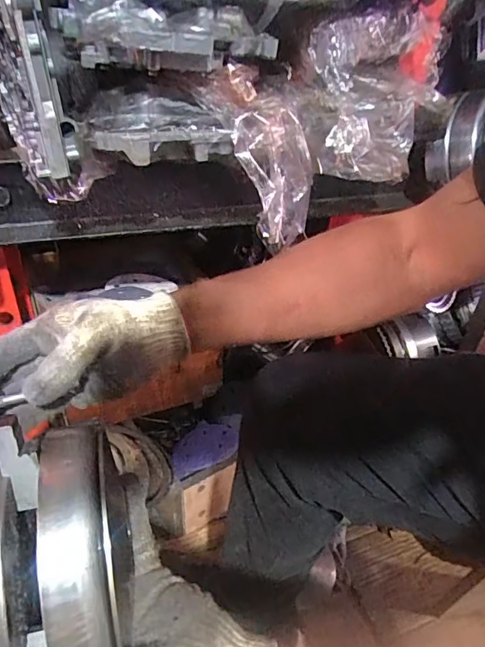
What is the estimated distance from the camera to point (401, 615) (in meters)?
0.769

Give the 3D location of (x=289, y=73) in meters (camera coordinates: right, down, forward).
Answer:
(0.054, -0.289, 0.561)

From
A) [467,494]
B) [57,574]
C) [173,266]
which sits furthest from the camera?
[173,266]

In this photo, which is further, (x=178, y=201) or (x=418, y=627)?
(x=418, y=627)

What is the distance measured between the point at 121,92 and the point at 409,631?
834 mm

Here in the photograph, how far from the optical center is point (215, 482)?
2.587ft

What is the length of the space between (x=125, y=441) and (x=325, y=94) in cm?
57.9

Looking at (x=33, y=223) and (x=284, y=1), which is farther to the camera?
(x=33, y=223)

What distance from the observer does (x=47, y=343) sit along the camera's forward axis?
37.6cm

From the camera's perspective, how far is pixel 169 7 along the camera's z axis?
1.421 ft

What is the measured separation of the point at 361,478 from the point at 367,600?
18.43 inches

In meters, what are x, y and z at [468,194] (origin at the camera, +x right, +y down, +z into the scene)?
(0.164, -0.094, 0.359)

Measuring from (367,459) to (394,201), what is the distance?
1.369ft

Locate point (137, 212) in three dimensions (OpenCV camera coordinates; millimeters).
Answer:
(-135, -143, 619)

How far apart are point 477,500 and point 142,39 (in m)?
0.474

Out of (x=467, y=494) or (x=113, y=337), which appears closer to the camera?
(x=113, y=337)

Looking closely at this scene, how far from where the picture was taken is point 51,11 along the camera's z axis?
446 millimetres

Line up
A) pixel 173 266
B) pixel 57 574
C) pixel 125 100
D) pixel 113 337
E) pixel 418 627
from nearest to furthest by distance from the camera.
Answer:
pixel 57 574 → pixel 113 337 → pixel 125 100 → pixel 418 627 → pixel 173 266

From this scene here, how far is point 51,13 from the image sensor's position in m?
0.444

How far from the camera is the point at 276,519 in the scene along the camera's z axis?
0.510 meters

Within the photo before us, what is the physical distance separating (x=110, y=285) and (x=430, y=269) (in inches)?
20.86

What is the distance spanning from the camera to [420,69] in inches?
23.44

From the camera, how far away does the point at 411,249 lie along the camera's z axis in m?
0.410
